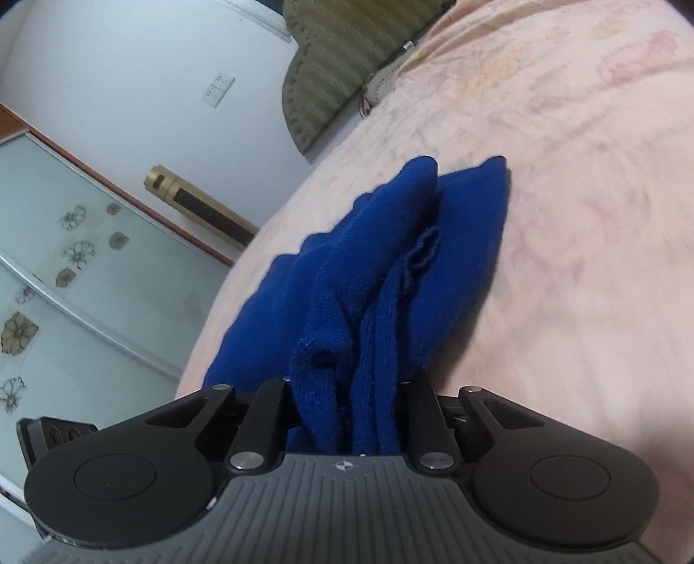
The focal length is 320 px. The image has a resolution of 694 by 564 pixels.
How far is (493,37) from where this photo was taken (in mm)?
279

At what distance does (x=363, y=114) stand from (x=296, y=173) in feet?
1.42

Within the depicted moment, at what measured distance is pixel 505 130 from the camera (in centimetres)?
19.1

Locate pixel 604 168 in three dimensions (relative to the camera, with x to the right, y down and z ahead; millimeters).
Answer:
(126, -59, 109)

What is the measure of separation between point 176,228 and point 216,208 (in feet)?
1.49

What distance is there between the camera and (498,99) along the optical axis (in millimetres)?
215

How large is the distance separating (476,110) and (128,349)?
1.25 m

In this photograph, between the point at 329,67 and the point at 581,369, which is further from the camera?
the point at 329,67

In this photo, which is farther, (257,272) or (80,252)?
(80,252)

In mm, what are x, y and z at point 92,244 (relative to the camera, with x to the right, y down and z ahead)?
(-1131, -207, 1115)

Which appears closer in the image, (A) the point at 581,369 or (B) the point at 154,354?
(A) the point at 581,369

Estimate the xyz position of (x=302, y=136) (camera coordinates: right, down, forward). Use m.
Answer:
(-0.186, -0.697, 1.329)

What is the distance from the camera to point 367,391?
0.10 m

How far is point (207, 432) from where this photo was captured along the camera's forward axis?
65 mm

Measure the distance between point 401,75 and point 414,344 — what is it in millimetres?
637

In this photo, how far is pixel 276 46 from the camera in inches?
43.42

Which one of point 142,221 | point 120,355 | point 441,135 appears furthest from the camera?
point 142,221

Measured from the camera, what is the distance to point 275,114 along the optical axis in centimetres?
129.0

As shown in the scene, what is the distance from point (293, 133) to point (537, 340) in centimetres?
144.9

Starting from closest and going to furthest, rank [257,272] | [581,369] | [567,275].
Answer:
[581,369]
[567,275]
[257,272]

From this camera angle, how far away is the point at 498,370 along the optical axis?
0.12 metres

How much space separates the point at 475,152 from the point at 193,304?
1.43m

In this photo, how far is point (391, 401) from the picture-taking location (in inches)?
3.66
